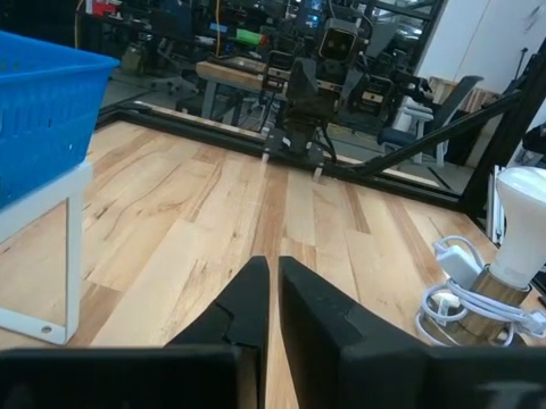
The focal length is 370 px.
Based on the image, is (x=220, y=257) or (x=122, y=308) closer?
(x=122, y=308)

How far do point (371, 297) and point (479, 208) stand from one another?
44.7cm

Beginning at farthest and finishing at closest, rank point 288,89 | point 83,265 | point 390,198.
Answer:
1. point 390,198
2. point 288,89
3. point 83,265

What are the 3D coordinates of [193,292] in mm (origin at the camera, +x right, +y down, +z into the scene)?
(-74, 82, 336)

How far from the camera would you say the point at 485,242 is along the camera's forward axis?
65.2cm

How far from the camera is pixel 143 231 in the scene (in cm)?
40.1

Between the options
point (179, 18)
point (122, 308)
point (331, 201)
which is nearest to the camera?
point (122, 308)

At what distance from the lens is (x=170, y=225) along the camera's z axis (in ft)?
1.399

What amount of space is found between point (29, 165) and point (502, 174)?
36.1cm

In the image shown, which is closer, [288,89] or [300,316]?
[300,316]

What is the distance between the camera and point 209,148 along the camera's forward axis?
720 mm

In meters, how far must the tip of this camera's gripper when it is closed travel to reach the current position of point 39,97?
0.115

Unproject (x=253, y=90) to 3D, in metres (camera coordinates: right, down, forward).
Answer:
(-0.108, -0.597, 1.930)

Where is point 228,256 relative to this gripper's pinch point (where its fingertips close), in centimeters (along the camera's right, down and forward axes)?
(-5.1, 3.7, 29.4)

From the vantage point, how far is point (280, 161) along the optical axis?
748mm

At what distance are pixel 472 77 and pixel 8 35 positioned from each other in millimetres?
3662

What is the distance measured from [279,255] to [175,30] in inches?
127.56

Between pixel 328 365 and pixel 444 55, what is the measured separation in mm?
4824

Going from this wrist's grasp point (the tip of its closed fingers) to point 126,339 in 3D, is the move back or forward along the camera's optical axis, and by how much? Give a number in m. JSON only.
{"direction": "forward", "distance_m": 0.158}

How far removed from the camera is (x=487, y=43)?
4.008m

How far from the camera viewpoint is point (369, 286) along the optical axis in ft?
1.404

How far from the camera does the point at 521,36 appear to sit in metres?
3.885

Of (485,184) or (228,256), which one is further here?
(485,184)

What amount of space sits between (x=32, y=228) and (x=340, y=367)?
0.385 m

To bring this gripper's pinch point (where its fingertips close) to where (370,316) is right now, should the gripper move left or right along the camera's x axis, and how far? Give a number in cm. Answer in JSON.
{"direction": "right", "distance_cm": 1.7}

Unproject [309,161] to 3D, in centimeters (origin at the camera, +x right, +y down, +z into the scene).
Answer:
(7.1, -8.4, 73.8)

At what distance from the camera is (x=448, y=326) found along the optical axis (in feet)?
1.196
